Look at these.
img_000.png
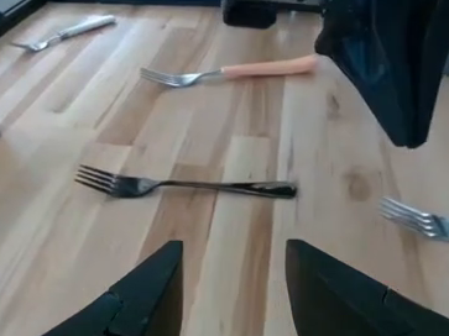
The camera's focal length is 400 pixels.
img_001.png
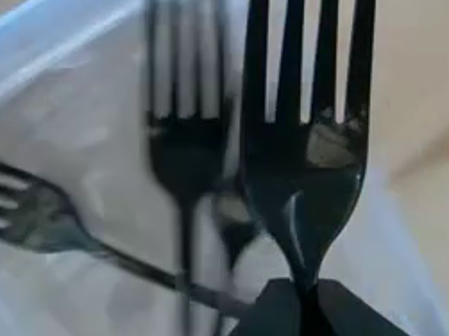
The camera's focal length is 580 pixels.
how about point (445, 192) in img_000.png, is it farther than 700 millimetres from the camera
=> no
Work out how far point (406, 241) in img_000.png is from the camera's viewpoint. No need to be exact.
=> Approximately 281 millimetres.
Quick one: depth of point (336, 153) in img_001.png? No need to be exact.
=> Estimated at 103 millimetres.
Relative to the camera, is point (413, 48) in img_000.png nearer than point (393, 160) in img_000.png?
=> yes
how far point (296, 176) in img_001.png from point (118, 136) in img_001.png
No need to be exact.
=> Roughly 108 millimetres.
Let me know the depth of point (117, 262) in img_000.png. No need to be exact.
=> Its depth is about 264 millimetres.
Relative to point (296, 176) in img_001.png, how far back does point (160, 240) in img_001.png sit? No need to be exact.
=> It's 103 millimetres deeper.
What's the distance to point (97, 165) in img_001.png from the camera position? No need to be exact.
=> Its depth is about 200 millimetres.
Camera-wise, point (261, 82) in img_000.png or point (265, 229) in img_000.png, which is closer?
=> I'd say point (265, 229) in img_000.png.
